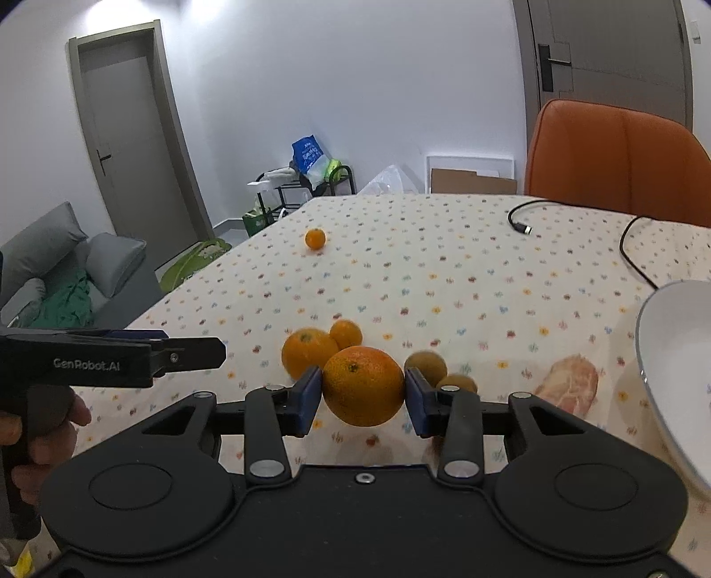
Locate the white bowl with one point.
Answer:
(657,355)

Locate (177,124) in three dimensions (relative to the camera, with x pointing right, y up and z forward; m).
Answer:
(-1.434, 1.296, 2.004)

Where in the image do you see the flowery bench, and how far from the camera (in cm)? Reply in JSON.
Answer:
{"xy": [444, 276], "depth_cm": 29.3}

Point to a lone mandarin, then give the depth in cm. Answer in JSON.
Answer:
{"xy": [315, 238], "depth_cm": 37.8}

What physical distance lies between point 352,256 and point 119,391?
272 millimetres

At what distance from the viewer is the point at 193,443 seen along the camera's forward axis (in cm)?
6.1

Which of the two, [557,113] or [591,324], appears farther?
[557,113]

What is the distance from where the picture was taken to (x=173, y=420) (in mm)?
73

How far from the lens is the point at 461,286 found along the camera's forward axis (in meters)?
0.28

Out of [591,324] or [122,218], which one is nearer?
[591,324]

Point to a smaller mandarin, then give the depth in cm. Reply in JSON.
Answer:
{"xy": [345, 334], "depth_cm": 22.5}

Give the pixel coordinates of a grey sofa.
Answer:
(53, 266)

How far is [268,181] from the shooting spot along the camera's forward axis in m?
1.84

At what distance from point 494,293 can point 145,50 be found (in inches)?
115.81

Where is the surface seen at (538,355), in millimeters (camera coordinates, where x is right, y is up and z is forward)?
(114, -41, 197)

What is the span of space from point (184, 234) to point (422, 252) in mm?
2654

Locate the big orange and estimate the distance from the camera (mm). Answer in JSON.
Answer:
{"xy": [362, 386], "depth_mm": 119}

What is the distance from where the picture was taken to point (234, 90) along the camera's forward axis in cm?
183.6

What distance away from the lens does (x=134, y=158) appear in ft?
6.18

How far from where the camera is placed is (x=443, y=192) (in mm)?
1571

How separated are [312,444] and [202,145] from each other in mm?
2731

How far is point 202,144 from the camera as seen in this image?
2225 mm

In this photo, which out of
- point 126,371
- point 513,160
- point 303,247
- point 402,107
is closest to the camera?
point 126,371
